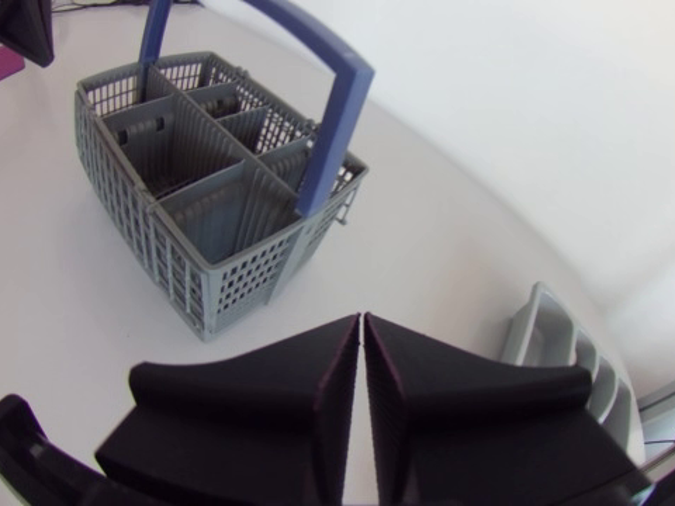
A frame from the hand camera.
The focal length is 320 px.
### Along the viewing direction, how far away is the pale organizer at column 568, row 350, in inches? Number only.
12.0

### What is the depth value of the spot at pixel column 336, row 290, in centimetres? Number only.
30.7

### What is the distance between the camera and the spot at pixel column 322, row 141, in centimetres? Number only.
15.0

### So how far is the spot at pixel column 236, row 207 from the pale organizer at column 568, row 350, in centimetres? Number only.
39.6

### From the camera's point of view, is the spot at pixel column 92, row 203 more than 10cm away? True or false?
true

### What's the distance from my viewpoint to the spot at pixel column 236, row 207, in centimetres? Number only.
21.7

